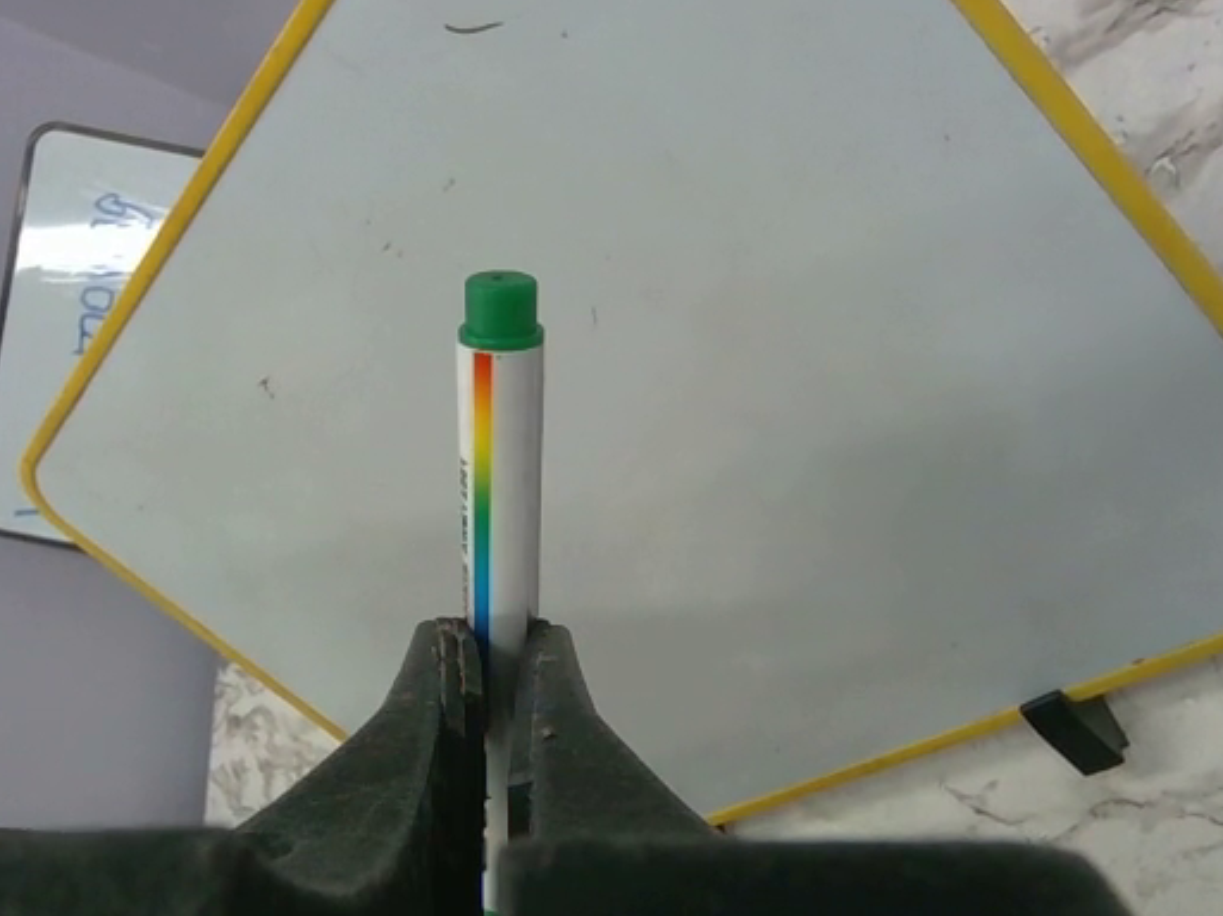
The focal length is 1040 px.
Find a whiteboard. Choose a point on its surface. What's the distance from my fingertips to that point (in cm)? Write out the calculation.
Where the fingertips would meet: at (511, 644), depth: about 14.9 cm
Whiteboard: at (959, 480), depth: about 26.5 cm
Ahead = object depth - fingertip depth = 26.5 - 14.9 = 11.6 cm
Right of the fingertips: about 11.1 cm
Down from the fingertips: about -2.7 cm
Distance = sqrt(ahead^2 + right^2 + down^2) = sqrt(11.6^2 + 11.1^2 + (-2.7)^2) = 16.3 cm
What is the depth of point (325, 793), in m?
0.08
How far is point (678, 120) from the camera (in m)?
0.23
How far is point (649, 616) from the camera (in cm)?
33.2
